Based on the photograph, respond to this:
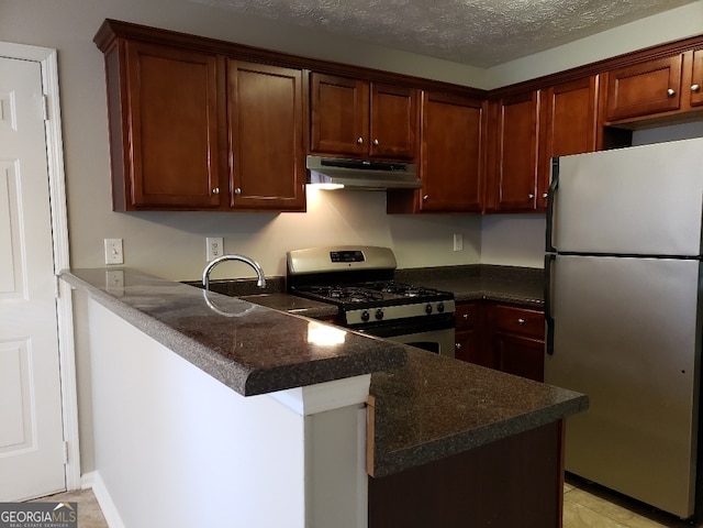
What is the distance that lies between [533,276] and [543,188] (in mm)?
708

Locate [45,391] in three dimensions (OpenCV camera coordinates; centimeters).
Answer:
(-154, 64, 252)

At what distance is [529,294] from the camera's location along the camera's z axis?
3.21 metres

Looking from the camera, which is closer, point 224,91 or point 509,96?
point 224,91

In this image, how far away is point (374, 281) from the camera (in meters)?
3.42

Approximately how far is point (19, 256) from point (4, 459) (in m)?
0.99

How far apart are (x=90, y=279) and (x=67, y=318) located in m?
0.71

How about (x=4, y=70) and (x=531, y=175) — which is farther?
(x=531, y=175)

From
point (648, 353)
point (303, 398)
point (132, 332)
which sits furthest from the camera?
point (648, 353)

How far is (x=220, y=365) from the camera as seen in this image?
0.74 m

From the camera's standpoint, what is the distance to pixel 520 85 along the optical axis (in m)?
3.29

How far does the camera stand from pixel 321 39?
312 centimetres

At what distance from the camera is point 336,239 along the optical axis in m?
3.33

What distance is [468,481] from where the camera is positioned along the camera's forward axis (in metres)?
1.07

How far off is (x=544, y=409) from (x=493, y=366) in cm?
228

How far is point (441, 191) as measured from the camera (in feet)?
11.0

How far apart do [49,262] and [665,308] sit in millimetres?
2915

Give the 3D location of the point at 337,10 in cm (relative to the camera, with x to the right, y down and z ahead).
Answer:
(-8, -141, 278)

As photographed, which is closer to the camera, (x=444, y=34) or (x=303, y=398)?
(x=303, y=398)

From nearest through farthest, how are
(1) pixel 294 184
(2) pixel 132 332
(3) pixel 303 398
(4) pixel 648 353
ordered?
(3) pixel 303 398 < (2) pixel 132 332 < (4) pixel 648 353 < (1) pixel 294 184

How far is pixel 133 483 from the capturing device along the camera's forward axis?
1.93 m

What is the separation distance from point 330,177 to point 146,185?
3.13 feet

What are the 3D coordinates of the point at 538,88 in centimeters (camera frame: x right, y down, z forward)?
(120, -112, 320)
